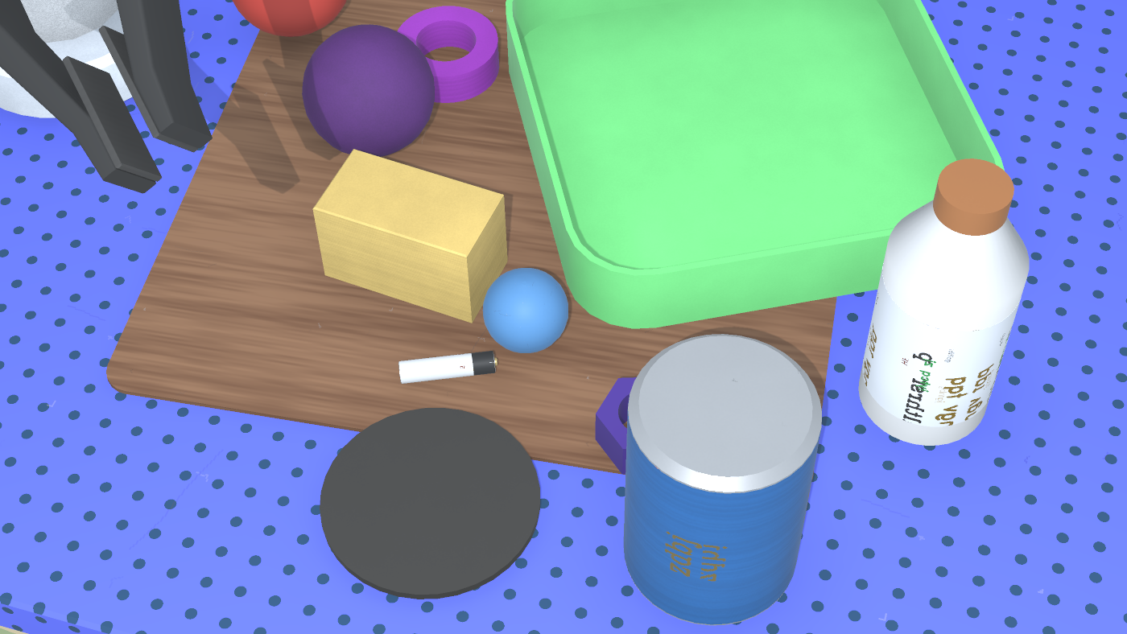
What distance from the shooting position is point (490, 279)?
83.1 cm

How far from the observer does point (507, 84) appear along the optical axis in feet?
3.04

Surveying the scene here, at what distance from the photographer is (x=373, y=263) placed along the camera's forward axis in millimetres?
820

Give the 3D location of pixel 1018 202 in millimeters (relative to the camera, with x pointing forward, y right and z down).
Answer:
(873, 229, -58)

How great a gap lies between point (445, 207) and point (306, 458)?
0.13 m

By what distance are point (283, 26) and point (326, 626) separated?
0.35 m

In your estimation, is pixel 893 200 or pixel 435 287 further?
pixel 893 200

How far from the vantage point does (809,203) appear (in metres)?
0.87

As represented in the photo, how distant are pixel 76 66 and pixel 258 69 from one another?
1.512ft

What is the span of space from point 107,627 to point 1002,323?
39.6 centimetres

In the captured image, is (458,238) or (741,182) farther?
(741,182)

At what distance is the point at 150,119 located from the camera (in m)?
0.47

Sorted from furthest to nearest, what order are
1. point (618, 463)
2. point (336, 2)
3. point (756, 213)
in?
point (336, 2) > point (756, 213) > point (618, 463)

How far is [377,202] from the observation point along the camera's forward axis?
0.81m

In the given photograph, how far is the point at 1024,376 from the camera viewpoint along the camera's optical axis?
0.81 m

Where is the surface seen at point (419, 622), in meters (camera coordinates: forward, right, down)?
(0.729, -0.060, 0.128)

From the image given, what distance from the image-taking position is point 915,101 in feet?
2.99

